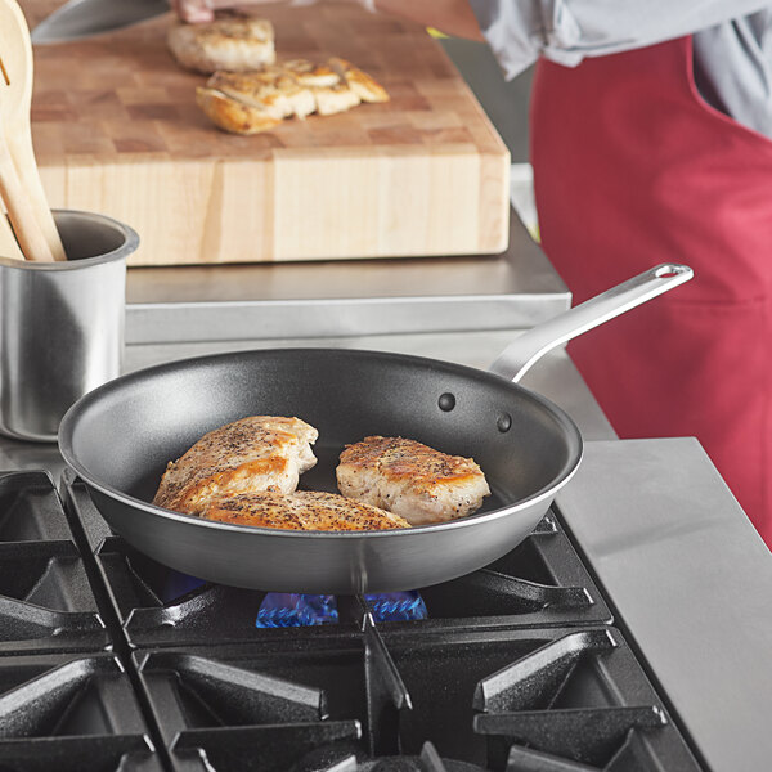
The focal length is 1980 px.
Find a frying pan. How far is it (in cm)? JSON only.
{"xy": [342, 414], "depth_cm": 130.5}
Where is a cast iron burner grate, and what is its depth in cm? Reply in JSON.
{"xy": [386, 674], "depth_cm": 102.7}
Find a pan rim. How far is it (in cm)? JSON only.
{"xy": [321, 533], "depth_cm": 104.0}
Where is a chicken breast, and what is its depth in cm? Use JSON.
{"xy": [300, 511], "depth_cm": 111.6}
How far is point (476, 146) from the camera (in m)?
1.70
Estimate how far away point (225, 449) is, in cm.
120.8
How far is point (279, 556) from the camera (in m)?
1.05
